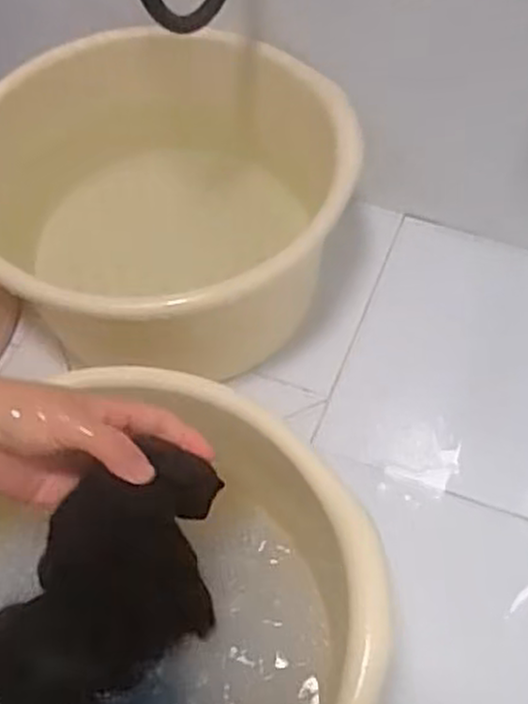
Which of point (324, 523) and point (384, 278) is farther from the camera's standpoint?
point (384, 278)

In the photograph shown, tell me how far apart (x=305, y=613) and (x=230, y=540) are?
0.260ft

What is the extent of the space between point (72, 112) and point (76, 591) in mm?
476

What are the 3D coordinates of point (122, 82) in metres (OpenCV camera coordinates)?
(-0.136, -0.267, 0.759)

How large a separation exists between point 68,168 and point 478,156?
0.429 metres

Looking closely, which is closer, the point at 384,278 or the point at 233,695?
the point at 233,695

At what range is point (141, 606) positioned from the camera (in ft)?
1.702

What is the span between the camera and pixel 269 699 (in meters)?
0.521

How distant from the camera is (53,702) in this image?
20.83 inches

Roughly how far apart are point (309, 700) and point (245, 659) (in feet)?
0.180

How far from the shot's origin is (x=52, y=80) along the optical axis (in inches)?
29.71

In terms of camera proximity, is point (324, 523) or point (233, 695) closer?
point (233, 695)

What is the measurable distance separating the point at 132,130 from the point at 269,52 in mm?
161

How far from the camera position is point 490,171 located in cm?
79.4

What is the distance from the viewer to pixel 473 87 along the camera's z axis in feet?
2.448

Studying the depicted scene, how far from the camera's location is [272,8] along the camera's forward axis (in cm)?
73.3

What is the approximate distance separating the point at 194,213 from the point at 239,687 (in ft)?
1.569

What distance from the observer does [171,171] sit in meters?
0.798

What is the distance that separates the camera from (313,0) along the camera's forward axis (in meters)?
0.722

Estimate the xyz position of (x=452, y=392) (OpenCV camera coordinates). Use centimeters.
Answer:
(18.7, 3.9, 72.3)

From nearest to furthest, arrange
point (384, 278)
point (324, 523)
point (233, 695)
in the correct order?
1. point (233, 695)
2. point (324, 523)
3. point (384, 278)

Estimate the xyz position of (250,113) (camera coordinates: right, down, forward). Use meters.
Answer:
(-0.010, -0.243, 0.768)

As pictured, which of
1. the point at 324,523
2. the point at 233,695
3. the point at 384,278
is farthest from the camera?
the point at 384,278
